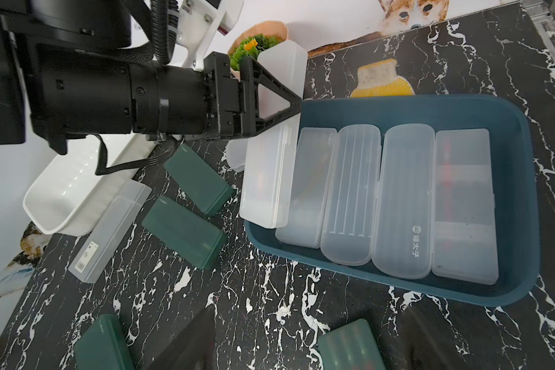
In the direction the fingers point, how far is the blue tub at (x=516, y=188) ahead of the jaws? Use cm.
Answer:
Close to 20.0 cm.
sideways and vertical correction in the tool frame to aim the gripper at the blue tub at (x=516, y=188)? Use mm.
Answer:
You'd move 243 mm right and 59 mm down.
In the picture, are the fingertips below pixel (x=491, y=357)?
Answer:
No.
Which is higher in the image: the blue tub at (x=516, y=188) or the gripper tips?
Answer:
In the image, the blue tub at (x=516, y=188) appears higher than the gripper tips.
